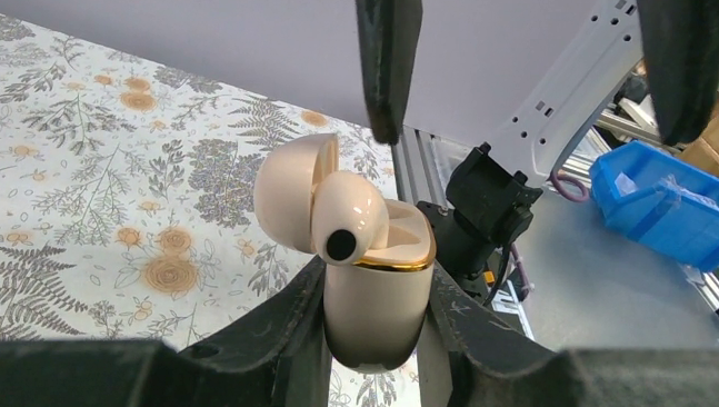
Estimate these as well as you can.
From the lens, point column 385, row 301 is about 92 mm away.
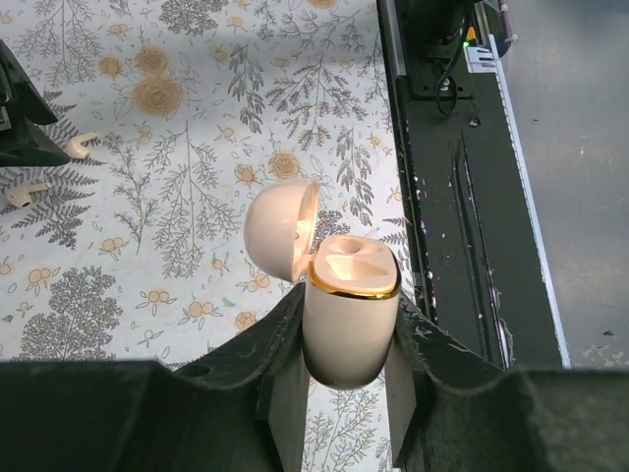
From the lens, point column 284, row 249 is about 92 mm away.
